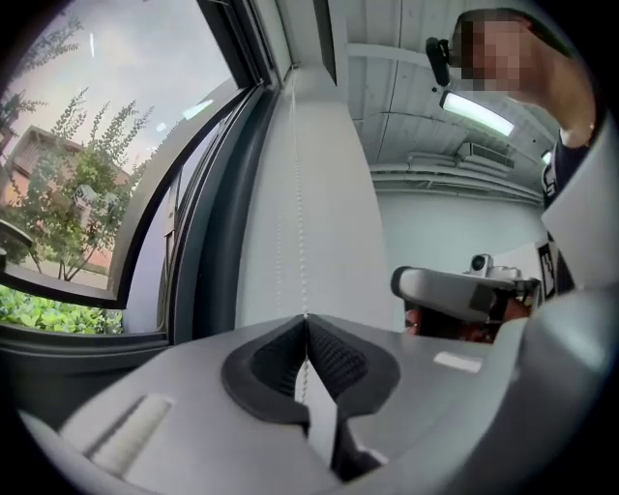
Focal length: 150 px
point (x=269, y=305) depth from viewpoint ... 20.5 cm
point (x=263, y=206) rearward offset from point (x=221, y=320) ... 8.2 cm
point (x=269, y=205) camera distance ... 26.0 cm
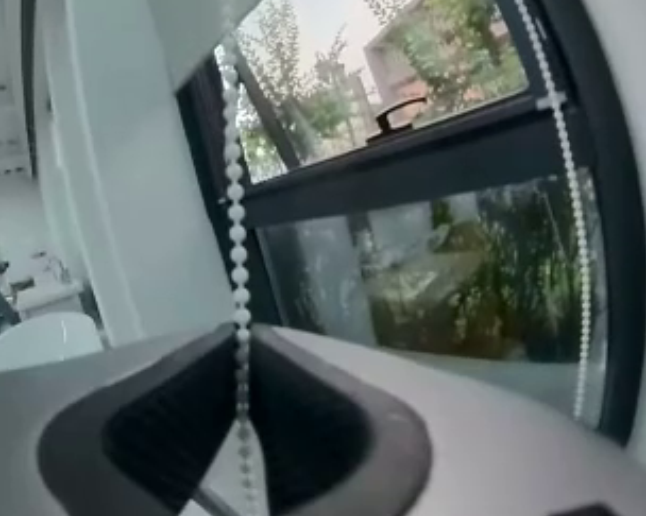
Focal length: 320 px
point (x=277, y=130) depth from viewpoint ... 84.0 cm
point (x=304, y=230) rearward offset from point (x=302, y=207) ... 36.5 cm
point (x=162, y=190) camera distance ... 66.8 cm
